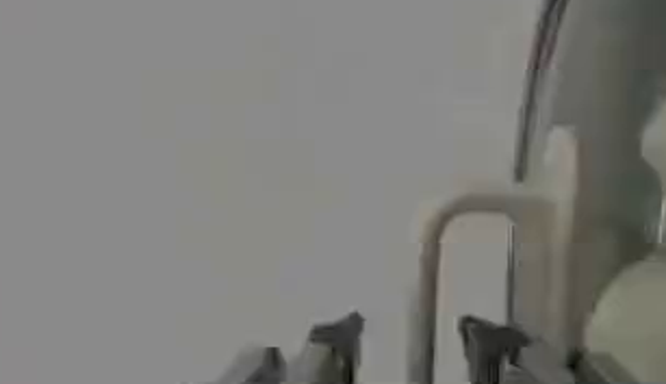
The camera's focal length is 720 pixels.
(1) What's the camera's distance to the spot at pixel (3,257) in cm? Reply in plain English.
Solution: Its depth is about 53.3 centimetres.
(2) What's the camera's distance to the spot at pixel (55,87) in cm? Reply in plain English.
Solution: Its depth is about 51.9 centimetres.
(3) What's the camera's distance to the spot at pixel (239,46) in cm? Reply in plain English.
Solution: Its depth is about 51.0 centimetres.
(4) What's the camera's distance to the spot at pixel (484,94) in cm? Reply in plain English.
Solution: Its depth is about 51.1 centimetres.
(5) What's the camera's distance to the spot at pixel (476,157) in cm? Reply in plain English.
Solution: Its depth is about 51.7 centimetres.
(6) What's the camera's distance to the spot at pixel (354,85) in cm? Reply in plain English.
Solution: Its depth is about 51.4 centimetres.
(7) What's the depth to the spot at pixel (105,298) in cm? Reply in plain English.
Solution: I'd say 53.6 centimetres.
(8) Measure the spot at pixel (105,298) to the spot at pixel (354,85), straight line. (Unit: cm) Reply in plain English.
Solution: Somewhere around 23.8 centimetres.
